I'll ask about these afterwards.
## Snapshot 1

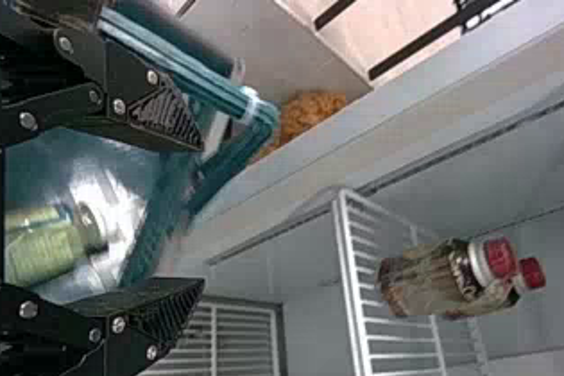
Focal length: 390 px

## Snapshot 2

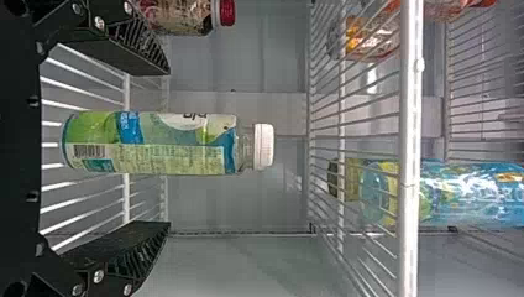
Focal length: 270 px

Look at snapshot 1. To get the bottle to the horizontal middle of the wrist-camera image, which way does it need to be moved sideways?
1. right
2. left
2. left
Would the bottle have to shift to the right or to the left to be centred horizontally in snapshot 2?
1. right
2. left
1. right
